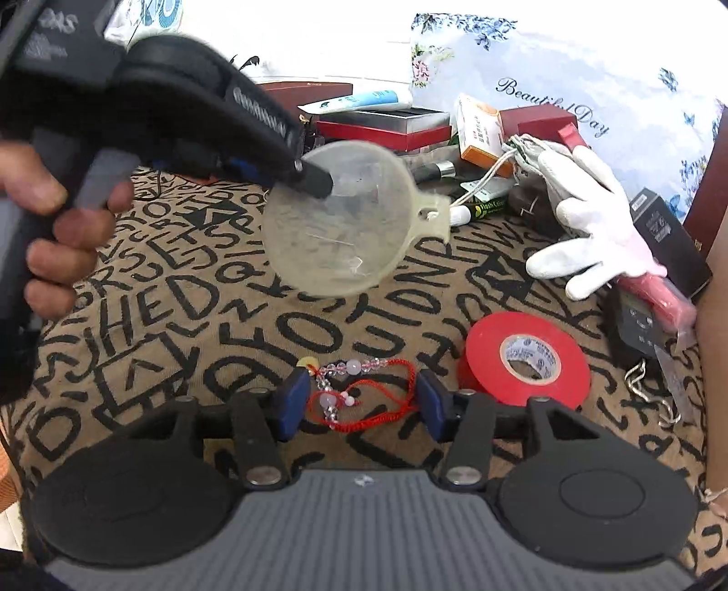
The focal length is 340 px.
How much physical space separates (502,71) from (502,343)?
421mm

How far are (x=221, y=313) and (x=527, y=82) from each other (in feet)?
1.547

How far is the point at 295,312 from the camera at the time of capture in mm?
205

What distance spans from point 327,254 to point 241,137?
0.083m

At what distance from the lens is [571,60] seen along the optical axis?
30.4 cm

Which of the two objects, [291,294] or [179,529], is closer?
[179,529]

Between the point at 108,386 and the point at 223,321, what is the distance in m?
0.082

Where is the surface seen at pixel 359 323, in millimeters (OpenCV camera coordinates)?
(-4, 15, 200)

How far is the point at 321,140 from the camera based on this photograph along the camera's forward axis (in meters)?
0.331

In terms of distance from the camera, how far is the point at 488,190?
33.3cm

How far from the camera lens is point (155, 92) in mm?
66

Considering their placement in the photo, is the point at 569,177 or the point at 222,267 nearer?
the point at 569,177

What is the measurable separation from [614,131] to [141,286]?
548 mm

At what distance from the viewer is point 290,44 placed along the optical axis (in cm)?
56.9

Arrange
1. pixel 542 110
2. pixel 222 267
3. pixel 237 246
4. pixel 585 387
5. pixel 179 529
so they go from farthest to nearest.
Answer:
1. pixel 542 110
2. pixel 237 246
3. pixel 222 267
4. pixel 585 387
5. pixel 179 529

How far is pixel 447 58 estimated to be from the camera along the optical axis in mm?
408

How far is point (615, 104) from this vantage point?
0.297 meters

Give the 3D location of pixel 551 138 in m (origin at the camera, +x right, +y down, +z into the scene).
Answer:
(0.182, -0.157, 0.271)

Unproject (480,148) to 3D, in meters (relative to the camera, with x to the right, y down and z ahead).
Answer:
(0.123, -0.160, 0.325)

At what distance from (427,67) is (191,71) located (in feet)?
1.618

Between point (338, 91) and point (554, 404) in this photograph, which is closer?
point (554, 404)

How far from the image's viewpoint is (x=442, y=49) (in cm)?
40.1

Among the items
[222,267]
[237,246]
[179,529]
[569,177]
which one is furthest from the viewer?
[237,246]
